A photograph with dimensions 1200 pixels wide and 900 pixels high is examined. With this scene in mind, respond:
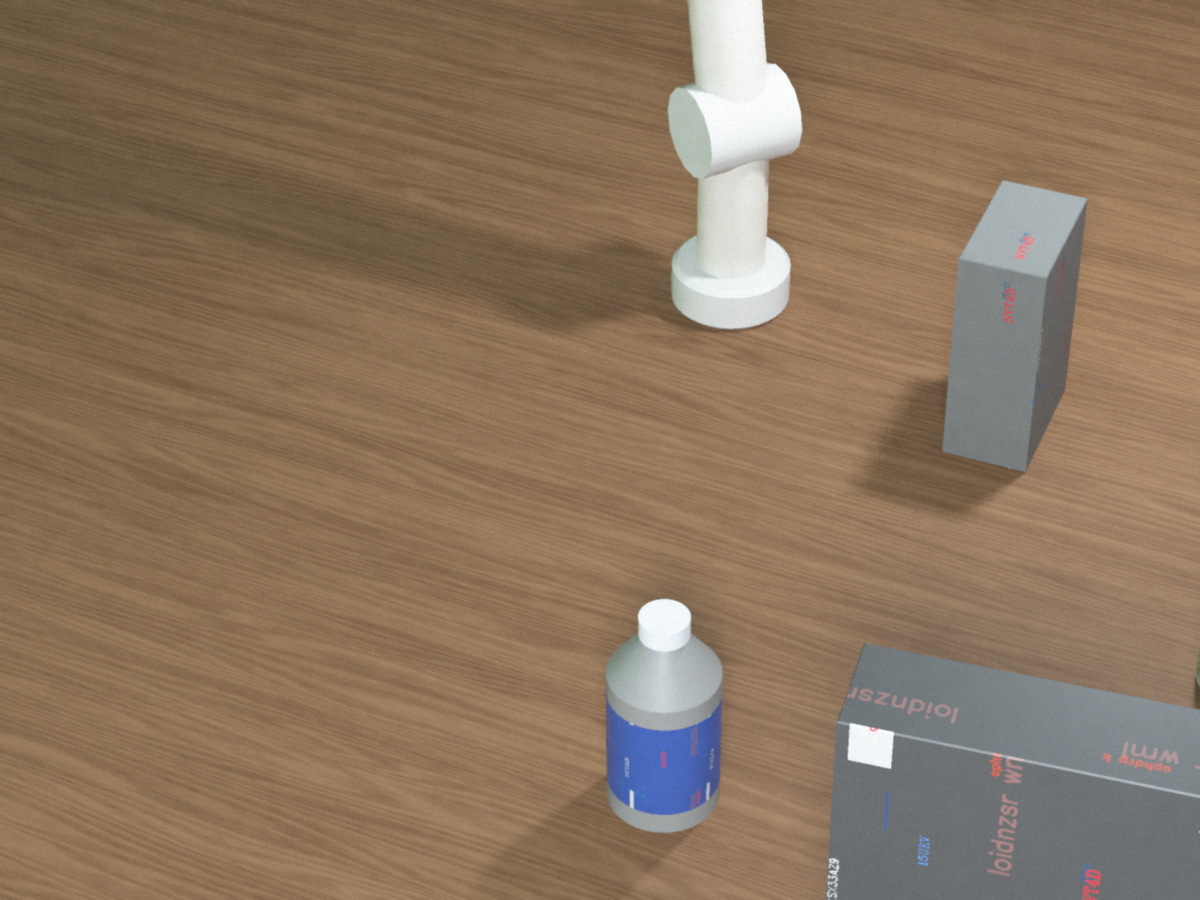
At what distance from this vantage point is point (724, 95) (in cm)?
200.2

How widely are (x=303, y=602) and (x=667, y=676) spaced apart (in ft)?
1.065

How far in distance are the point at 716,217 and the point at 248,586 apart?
0.442 metres

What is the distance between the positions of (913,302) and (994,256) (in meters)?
0.242

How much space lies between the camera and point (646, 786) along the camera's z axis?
168.9 centimetres

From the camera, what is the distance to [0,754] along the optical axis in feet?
5.796

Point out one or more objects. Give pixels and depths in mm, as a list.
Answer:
- bottle (663, 723): 1654 mm

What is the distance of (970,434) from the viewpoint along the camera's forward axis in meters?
1.970

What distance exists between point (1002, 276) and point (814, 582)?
0.771 ft

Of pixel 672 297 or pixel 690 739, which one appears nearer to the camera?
pixel 690 739

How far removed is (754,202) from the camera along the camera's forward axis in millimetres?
2056

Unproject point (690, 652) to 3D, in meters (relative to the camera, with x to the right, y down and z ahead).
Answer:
(0.052, 0.116, 1.655)

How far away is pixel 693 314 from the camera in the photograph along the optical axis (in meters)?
2.102

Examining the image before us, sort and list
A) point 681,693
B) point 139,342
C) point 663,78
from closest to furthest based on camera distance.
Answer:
1. point 681,693
2. point 139,342
3. point 663,78

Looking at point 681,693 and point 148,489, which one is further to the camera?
point 148,489

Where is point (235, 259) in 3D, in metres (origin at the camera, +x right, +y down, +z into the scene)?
(-0.276, -0.144, 2.178)

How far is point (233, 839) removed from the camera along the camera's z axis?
1709 mm

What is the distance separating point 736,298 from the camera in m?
2.081
